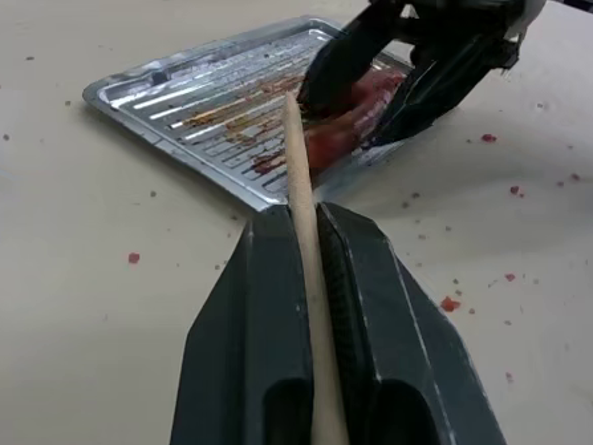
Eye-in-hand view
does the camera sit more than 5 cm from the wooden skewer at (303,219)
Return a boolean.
True
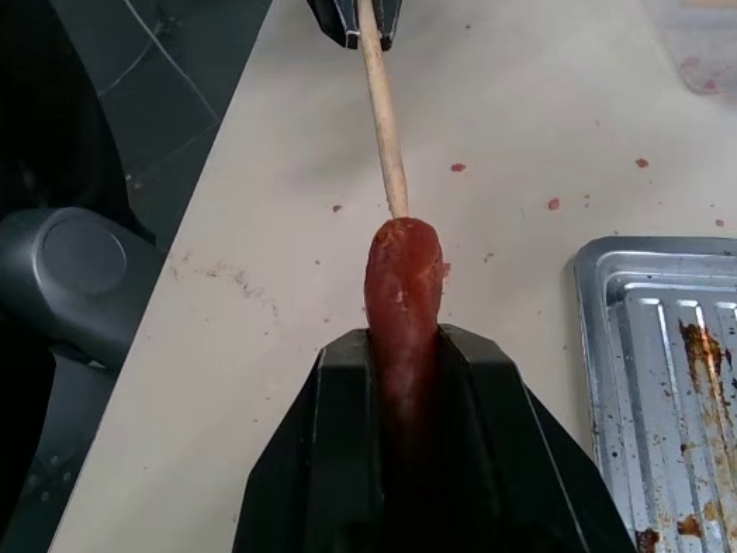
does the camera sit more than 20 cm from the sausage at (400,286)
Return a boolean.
False
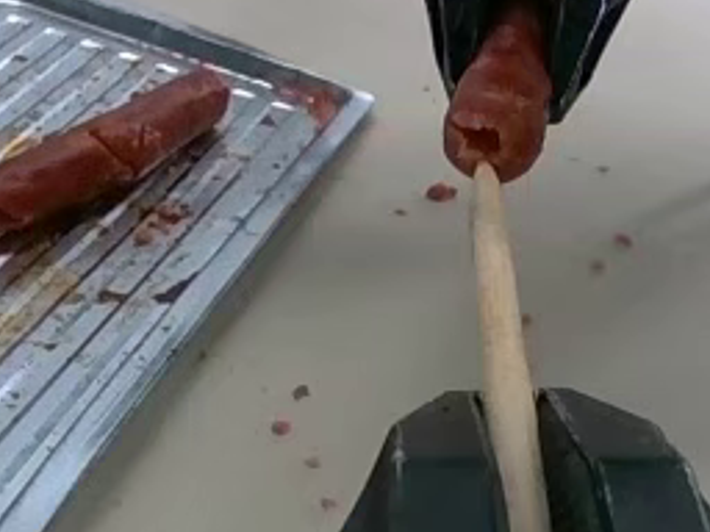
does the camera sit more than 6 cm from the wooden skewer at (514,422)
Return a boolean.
True
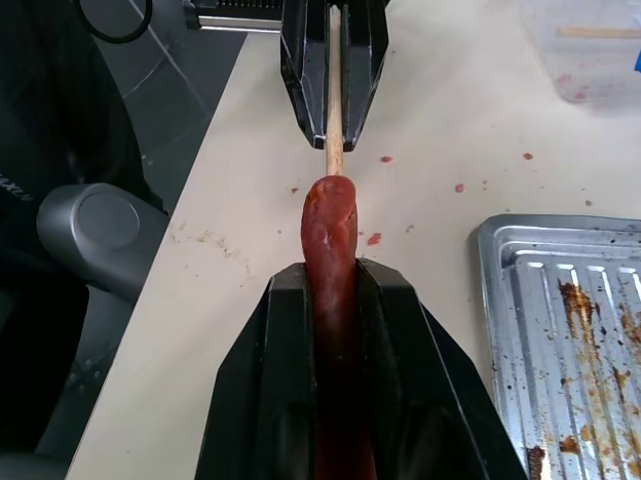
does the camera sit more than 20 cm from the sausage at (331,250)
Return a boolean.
False
